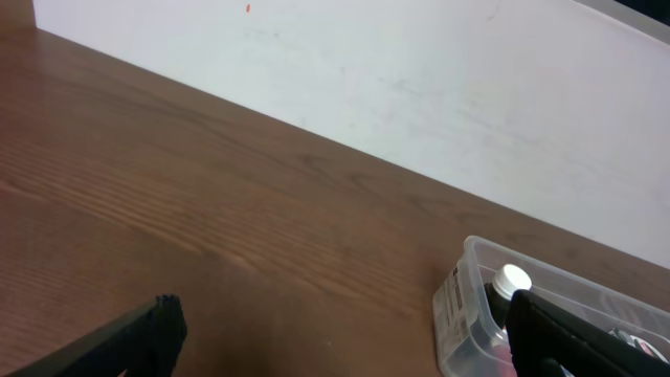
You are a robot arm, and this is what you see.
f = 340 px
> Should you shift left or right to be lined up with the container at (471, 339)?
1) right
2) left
1) right
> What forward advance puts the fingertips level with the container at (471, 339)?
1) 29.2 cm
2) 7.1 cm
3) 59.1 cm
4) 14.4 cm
4) 14.4 cm
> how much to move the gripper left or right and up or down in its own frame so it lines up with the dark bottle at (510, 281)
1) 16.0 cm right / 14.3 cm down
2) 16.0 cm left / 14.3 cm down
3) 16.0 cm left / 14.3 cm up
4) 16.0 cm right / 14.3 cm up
1) 16.0 cm right / 14.3 cm down
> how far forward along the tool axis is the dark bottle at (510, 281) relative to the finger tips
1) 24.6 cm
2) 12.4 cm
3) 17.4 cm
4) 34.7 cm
3) 17.4 cm
